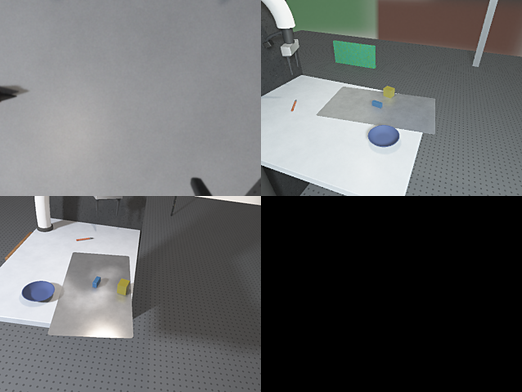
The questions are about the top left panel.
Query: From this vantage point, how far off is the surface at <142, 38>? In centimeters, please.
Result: 24.2cm
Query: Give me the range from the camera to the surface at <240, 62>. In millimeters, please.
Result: 255mm
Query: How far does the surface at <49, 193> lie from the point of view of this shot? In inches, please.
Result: 11.3in
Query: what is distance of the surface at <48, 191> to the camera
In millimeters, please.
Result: 287mm
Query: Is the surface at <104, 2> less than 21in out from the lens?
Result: yep
